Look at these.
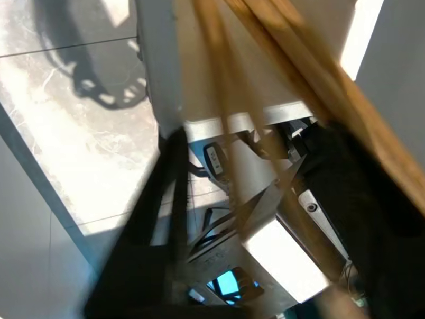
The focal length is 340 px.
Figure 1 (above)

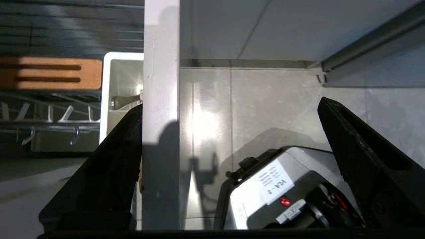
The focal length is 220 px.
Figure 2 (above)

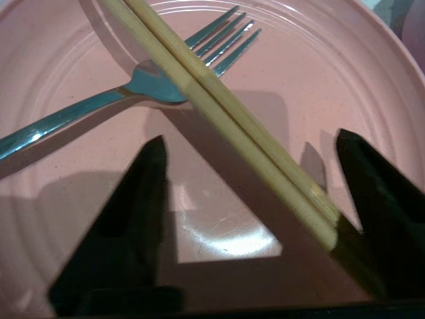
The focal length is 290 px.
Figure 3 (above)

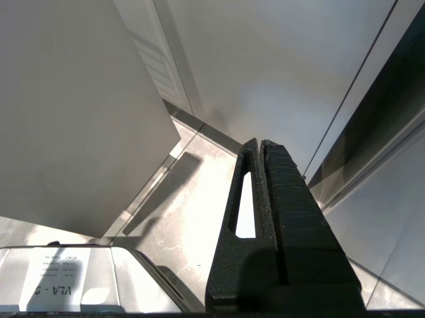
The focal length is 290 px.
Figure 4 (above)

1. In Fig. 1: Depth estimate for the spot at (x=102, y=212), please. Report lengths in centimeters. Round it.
Estimated at 106 cm.
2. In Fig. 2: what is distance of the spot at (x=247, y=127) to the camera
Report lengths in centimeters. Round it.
Estimated at 86 cm.
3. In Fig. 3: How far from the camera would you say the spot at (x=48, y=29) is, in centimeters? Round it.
Maybe 15 cm.
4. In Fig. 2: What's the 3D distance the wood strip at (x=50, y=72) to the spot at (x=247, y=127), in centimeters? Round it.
Straight line: 68 cm.
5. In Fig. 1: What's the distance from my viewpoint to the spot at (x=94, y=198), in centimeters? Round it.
Approximately 101 cm.
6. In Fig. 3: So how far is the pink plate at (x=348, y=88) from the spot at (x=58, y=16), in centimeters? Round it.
Estimated: 16 cm.
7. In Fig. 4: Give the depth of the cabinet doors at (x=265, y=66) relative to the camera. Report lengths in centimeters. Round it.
I'd estimate 40 cm.
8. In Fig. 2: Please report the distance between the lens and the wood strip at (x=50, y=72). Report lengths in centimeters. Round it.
Its depth is about 29 cm.
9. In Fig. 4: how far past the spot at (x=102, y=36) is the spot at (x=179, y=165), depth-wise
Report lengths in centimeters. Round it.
Approximately 41 cm.
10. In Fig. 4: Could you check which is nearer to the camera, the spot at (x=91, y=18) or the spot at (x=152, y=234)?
The spot at (x=91, y=18) is in front.
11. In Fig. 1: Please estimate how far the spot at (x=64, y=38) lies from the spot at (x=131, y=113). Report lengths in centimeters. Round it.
I'd say 23 cm.
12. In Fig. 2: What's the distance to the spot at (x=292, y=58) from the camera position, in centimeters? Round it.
Looks like 76 cm.
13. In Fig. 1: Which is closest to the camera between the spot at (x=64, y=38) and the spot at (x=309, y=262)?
The spot at (x=309, y=262) is in front.
